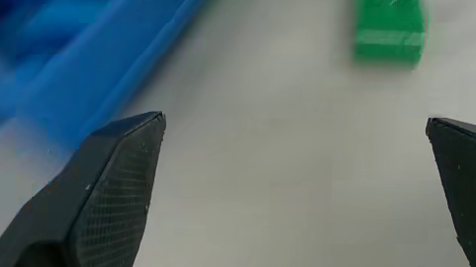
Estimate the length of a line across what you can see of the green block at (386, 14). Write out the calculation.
Physical span: about 3.1 cm
Edge pixels: (357, 14), (423, 16)
Span in the image = sqrt((423 - 357)^2 + (16 - 14)^2) = 66 px
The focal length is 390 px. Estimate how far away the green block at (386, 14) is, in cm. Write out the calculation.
Depth = focal length * physical span / span in the image = 390 * 3.1 / 66 = 18.3 cm
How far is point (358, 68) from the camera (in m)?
0.18
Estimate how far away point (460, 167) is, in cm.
8.5
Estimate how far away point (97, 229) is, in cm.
6.3
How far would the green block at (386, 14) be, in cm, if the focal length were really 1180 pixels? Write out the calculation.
Depth = focal length * physical span / span in the image = 1180 * 3.1 / 66 = 55.4 cm
